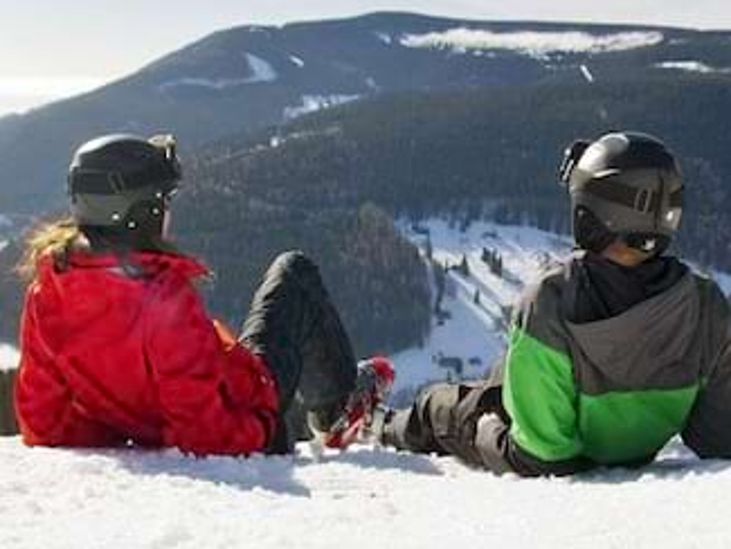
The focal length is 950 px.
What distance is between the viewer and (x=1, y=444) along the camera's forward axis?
5.09 metres

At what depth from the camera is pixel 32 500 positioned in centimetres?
347

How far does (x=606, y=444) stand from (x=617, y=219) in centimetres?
115

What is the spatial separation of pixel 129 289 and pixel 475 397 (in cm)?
202

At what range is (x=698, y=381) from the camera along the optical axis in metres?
4.77

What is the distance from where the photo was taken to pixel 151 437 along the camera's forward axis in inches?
207

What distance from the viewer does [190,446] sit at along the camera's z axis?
16.3 feet

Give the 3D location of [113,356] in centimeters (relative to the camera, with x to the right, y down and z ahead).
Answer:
(-135, 44, 513)

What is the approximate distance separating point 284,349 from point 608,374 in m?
2.06

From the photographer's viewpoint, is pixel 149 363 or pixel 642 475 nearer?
pixel 642 475

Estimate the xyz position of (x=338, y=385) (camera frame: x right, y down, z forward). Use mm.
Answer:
(-189, 783, 6631)

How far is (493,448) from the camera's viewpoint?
4847mm

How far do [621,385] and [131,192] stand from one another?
2.77 metres

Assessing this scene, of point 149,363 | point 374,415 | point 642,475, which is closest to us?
point 642,475

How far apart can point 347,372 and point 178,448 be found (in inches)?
74.2

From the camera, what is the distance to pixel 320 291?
20.4 feet

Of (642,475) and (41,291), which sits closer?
(642,475)

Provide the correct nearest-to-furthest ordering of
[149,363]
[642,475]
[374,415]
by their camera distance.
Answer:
[642,475]
[149,363]
[374,415]

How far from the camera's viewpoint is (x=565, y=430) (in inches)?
180

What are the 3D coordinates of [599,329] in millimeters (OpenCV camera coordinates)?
(1116, 263, 4489)

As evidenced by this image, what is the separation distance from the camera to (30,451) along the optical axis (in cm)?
469

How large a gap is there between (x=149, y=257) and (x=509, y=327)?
6.41ft
